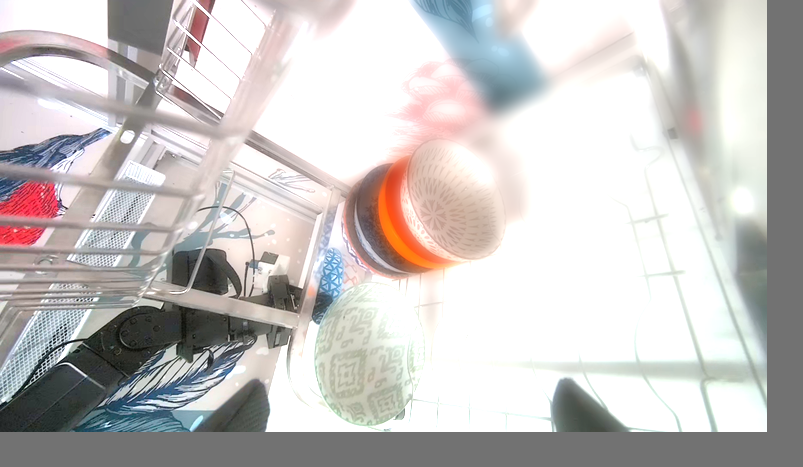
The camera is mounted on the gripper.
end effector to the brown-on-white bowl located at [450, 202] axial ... 9 inches
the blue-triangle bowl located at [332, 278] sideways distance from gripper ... 5 inches to the left
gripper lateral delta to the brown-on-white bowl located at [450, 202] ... 2 inches to the right
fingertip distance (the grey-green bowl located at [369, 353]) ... 9 inches
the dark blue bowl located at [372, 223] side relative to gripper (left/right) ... left
